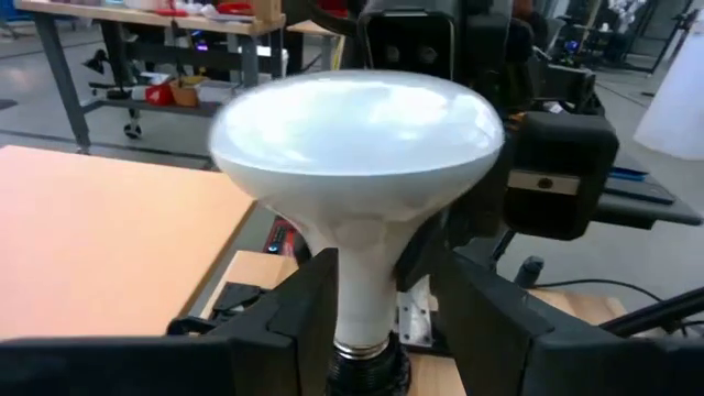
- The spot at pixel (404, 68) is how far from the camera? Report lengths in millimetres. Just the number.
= 184
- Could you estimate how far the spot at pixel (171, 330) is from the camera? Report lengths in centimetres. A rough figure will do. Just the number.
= 49
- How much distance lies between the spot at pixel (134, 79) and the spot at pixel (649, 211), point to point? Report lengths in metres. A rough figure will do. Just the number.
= 2.71
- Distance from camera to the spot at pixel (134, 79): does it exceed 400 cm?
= no
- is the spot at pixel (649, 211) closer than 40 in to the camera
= yes
